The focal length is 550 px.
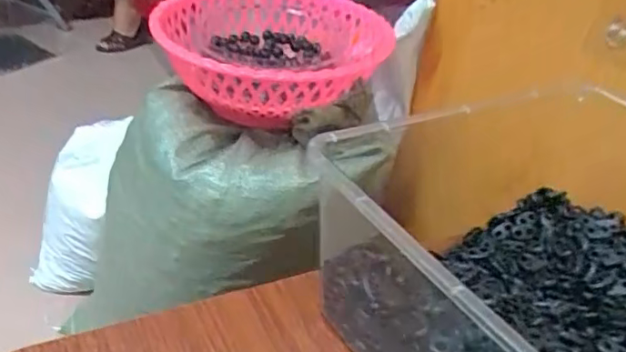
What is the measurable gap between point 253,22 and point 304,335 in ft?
1.78

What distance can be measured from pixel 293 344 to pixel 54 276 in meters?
0.79

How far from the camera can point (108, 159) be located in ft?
3.24

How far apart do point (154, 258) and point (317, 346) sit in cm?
36.9

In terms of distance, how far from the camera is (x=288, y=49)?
784 millimetres

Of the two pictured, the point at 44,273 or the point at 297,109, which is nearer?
the point at 297,109

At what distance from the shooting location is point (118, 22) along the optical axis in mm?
1978

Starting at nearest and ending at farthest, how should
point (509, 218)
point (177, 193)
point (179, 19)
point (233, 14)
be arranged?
1. point (509, 218)
2. point (177, 193)
3. point (179, 19)
4. point (233, 14)

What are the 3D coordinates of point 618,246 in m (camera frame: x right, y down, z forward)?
(0.239, 0.058, 0.455)

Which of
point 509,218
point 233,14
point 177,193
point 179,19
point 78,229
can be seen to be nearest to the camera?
point 509,218

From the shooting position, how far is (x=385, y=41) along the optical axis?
2.476 ft

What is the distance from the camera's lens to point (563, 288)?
440mm

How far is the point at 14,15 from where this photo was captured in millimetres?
2007

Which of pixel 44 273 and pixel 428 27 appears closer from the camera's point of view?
pixel 428 27

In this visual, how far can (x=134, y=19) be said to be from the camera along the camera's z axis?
1.91 meters

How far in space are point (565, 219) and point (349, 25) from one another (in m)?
0.47

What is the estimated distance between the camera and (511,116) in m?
0.62

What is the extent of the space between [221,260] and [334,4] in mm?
408

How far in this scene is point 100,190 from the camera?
1.02 meters

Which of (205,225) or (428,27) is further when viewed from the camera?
(428,27)

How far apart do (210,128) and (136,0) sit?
1.44 metres

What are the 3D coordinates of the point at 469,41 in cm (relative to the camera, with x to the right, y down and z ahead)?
(17.6, -15.1, 66.5)

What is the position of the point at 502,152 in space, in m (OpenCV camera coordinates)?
(0.216, -0.025, 0.662)
